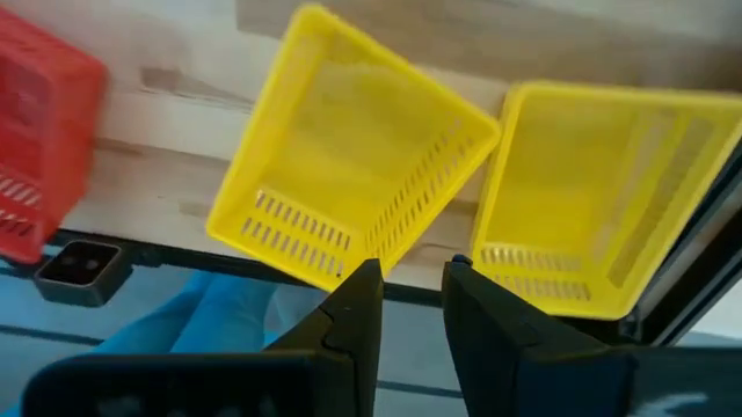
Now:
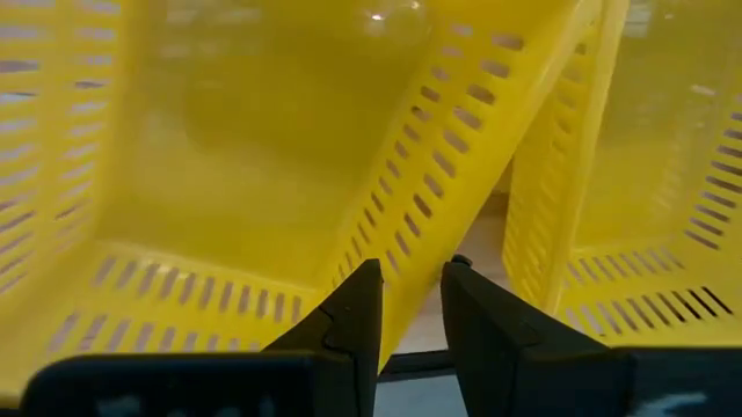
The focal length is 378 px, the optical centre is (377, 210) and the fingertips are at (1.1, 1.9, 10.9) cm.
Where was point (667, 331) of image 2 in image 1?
[548, 300]
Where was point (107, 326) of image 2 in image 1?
[262, 227]
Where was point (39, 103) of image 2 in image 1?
[255, 118]
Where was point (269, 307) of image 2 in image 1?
[334, 237]
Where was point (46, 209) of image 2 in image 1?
[246, 166]
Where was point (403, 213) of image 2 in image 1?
[411, 205]
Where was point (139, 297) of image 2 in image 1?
[275, 217]
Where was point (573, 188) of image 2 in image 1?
[488, 207]
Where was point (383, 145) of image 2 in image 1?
[410, 167]
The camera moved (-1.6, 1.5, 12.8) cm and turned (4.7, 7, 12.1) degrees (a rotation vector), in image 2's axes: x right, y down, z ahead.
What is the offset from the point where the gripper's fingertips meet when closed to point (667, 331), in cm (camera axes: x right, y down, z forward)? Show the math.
Same point in image 1: (548, 300)
Lens distortion: small
Without the rotation = (548, 300) rotated by (-4.7, -7, -12.1) degrees = (515, 296)
Shift in x = 515 - 667 = -152 px
Pixels from centre = 515 - 377 = 138 px
Depth = (focal length * move right - pixels from centre * move ahead) / shift = (378 * (-1.6) - 138 * 12.8) / (-152) = (-604.8 - 1766.4) / (-152) = -2371.2 / (-152) = 15.6 cm
Right of the camera: about 12.1 cm
Down from the camera: about 5.1 cm
Offset = (right, down, depth) - fingertips = (12.1, 5.1, 15.6) - (1.1, 1.9, 10.9) = (11.0, 3.2, 4.7) cm
Between the fingers? no
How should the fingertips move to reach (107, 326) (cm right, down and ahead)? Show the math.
Same point in image 1: (262, 227)
Lens distortion: small
Without the rotation = (262, 227) rotated by (-4.7, -7, -12.1) degrees = (218, 290)
Shift in x = 218 - 107 = 111 px
Pixels from centre = 218 - 377 = -159 px
Depth = (focal length * move right - pixels from centre * move ahead) / shift = (378 * (-1.6) - (-159) * 12.8) / 111 = (-604.8 - (-2035.2)) / 111 = 1430.4 / 111 = 12.9 cm
Right of the camera = (x - centre x) * depth / focal length = (107 - 377) * 12.9 / 378 = -9.2 cm
Down from the camera = (y - centre y) * depth / focal length = (326 - 210) * 12.9 / 378 = 4.0 cm
Offset = (right, down, depth) - fingertips = (-9.2, 4.0, 12.9) - (1.1, 1.9, 10.9) = (-10.3, 2.1, 2.0) cm
Between the fingers? no
